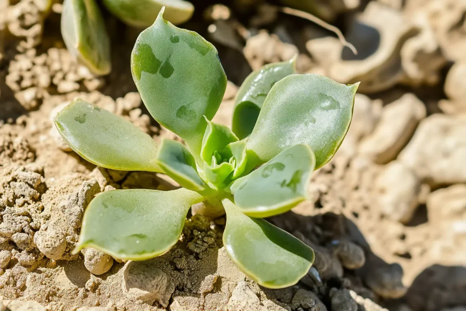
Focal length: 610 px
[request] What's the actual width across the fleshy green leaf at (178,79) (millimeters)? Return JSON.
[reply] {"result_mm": 19}
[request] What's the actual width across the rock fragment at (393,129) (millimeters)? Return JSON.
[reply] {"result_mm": 11}
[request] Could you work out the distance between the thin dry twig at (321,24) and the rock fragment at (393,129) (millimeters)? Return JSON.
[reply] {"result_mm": 40}
